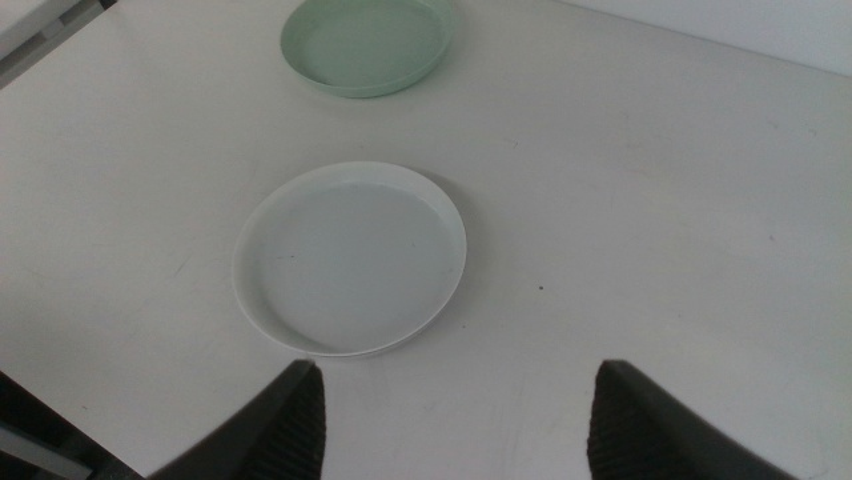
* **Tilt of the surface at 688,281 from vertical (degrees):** 90
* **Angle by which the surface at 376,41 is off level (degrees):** 1
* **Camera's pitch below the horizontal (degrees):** 55
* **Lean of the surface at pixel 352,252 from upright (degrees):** 90
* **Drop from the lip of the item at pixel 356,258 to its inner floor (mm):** 15
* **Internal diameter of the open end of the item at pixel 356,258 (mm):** 175
